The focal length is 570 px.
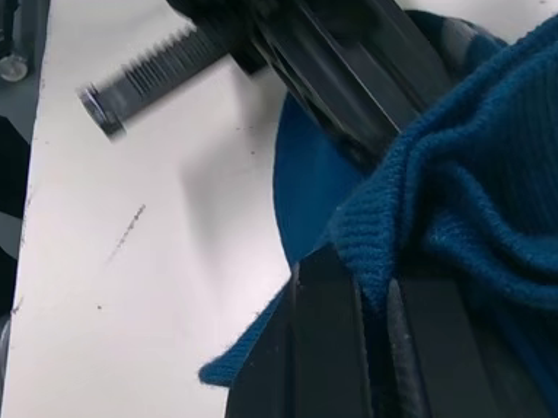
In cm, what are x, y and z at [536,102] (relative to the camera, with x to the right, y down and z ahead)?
(4.0, -1.7, 8.6)

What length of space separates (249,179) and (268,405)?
0.412 feet

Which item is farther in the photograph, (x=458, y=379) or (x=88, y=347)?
(x=88, y=347)

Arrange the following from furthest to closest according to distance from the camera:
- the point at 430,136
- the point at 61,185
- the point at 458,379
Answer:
the point at 61,185 → the point at 430,136 → the point at 458,379

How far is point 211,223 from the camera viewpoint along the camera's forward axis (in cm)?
18.3

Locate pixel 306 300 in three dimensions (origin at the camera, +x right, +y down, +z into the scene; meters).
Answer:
(0.004, 0.012, 0.073)

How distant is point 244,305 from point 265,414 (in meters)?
0.10

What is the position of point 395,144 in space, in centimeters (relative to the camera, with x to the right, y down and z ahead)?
(1.8, -1.0, 8.7)

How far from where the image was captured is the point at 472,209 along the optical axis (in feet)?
0.26

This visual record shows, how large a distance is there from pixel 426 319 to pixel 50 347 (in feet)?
0.49

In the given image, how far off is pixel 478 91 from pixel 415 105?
0.03 m

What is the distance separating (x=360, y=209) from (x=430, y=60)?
5.4cm

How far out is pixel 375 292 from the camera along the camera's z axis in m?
0.08

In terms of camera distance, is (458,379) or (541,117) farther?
(541,117)

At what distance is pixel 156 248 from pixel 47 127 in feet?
0.28

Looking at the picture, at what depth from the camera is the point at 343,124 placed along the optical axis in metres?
0.12

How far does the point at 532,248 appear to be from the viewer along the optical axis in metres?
0.07

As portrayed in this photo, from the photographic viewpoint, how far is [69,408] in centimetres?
17.0

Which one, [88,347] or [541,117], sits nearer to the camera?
[541,117]

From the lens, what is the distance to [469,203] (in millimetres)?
79

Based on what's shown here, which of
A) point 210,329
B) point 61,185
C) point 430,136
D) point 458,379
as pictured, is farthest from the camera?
point 61,185

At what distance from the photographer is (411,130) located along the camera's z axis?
88 mm

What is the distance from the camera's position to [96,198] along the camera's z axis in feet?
0.68
